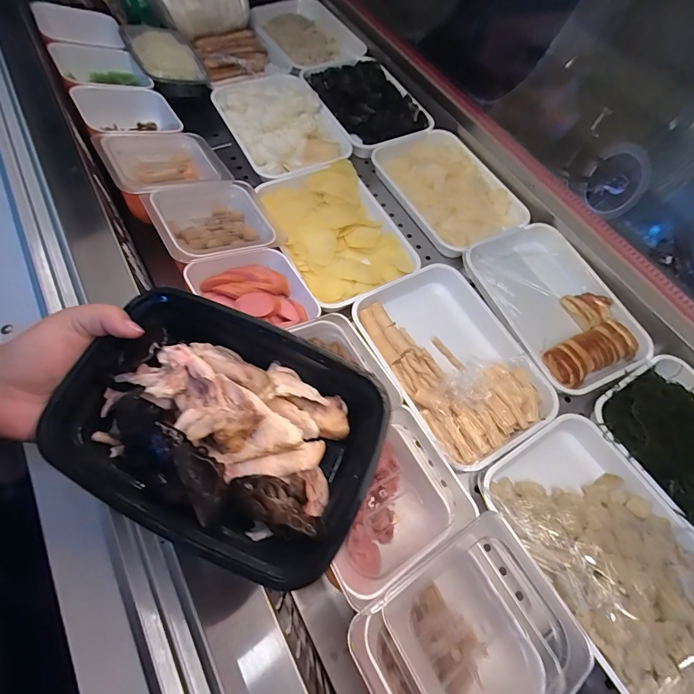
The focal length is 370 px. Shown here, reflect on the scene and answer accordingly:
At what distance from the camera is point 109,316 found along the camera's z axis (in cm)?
25.1

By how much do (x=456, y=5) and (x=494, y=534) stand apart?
1.147 m

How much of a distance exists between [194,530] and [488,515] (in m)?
0.318

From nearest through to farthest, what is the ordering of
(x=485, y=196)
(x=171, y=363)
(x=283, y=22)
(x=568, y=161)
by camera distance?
(x=171, y=363)
(x=485, y=196)
(x=283, y=22)
(x=568, y=161)

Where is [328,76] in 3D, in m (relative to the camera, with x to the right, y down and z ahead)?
(-0.041, -0.583, 0.807)

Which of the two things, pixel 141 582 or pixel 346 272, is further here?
pixel 346 272

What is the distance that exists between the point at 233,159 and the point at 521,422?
2.314 ft

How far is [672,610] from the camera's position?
0.402 metres

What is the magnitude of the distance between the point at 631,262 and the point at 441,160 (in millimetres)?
423

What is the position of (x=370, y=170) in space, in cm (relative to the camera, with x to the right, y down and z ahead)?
(4.7, -36.2, 76.9)

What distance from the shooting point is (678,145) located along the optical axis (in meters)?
0.679

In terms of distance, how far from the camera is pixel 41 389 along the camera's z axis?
0.802 feet

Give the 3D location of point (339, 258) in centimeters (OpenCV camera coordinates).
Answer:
(-1.3, -15.0, 63.7)

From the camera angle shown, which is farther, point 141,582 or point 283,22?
point 283,22

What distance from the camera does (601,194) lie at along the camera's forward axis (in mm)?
1882

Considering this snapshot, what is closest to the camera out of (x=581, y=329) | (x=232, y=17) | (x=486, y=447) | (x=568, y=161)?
(x=486, y=447)

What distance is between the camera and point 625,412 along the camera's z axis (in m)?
0.507

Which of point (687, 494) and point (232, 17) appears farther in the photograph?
point (232, 17)

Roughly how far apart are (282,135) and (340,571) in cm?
75.4

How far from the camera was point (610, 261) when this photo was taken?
0.733 metres

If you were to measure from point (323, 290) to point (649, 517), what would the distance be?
0.534 meters

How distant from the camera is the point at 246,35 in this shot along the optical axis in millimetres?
844

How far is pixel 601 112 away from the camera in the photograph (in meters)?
1.682
